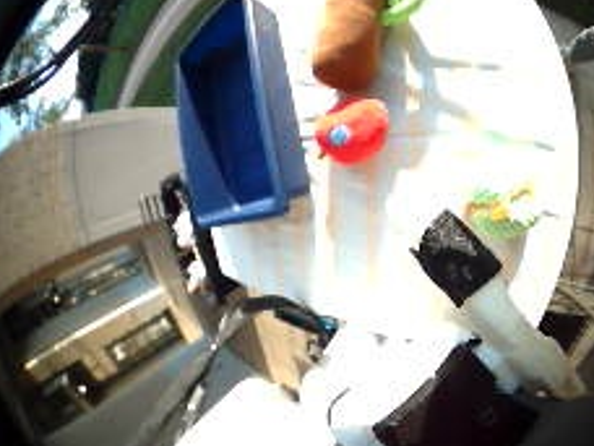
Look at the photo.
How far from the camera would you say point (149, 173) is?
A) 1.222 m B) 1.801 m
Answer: A
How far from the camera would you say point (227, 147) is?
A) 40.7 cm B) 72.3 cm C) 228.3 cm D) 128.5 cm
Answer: A
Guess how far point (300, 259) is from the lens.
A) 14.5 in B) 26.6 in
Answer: A
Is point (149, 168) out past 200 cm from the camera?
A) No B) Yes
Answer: A
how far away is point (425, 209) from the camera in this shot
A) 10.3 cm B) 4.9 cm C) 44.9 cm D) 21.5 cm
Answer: D
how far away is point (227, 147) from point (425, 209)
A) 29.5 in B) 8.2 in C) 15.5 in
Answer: C
